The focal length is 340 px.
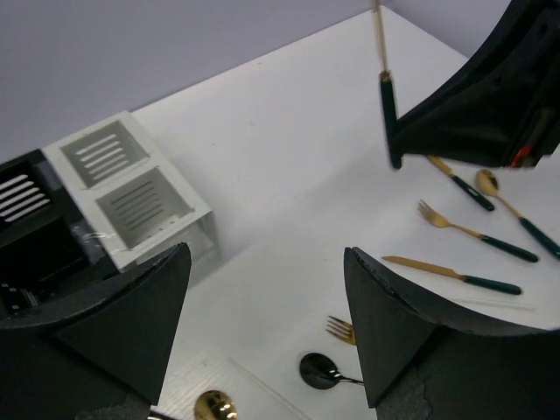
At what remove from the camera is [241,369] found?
40.6 cm

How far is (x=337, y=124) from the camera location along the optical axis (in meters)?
0.626

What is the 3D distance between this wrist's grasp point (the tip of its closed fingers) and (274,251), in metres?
0.341

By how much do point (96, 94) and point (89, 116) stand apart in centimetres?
4.1

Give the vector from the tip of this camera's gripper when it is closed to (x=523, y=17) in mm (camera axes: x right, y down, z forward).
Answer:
(157, -138, 60)

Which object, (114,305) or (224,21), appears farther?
(224,21)

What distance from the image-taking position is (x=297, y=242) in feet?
1.632

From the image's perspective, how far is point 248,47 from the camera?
0.677m

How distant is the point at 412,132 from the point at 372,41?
61.4 centimetres

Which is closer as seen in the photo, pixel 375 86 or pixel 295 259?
pixel 295 259

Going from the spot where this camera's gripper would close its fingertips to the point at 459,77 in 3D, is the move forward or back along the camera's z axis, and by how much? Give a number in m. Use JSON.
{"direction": "forward", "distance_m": 0.094}

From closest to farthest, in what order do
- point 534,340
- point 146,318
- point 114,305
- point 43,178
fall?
point 534,340, point 114,305, point 146,318, point 43,178

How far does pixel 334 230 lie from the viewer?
1.681 feet

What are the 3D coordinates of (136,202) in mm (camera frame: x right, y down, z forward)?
(-170, -12, 407)

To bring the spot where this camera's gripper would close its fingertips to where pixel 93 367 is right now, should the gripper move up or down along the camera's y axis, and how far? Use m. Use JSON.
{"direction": "down", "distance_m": 0.017}

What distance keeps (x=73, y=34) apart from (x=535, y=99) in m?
0.534

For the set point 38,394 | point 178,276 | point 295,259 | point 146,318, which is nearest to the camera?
point 38,394

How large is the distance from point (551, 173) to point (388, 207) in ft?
1.070

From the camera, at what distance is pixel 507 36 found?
0.218 metres

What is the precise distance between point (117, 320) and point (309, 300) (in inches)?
15.28

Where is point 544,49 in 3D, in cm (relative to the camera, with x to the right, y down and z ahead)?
(15.3, -9.4, 19.5)

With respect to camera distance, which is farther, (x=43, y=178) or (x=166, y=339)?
(x=43, y=178)

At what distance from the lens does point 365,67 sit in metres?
0.719

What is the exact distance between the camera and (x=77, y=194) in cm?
36.2

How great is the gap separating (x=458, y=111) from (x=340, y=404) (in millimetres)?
338

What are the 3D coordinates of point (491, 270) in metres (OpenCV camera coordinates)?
(0.312, 0.086, 0.498)

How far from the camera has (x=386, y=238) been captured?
51.3 centimetres
